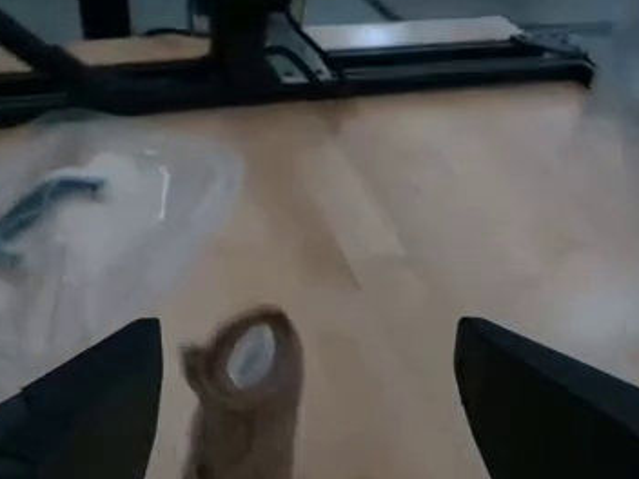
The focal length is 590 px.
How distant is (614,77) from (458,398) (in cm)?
45.7

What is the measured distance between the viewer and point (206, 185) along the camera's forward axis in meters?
0.45

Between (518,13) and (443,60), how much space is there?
2783 mm

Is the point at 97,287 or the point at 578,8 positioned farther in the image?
the point at 578,8

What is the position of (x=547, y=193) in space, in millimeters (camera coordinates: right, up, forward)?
(179, 37, 488)

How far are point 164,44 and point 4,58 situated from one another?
165mm

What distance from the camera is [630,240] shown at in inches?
17.71

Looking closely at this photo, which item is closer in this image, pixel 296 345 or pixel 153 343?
pixel 153 343

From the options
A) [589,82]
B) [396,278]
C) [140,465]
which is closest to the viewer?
[140,465]

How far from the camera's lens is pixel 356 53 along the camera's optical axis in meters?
0.62

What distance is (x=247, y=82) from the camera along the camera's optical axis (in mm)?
543

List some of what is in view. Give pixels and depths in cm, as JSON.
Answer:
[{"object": "roll", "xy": [245, 418], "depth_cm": 19.4}]

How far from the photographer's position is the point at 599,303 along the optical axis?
15.49 inches

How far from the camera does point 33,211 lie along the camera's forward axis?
1.293 feet

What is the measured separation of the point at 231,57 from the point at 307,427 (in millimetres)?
357

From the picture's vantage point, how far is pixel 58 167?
442 millimetres

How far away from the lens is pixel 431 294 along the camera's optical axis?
384 millimetres

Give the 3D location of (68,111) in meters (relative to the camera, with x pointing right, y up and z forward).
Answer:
(-0.219, 0.112, 0.490)
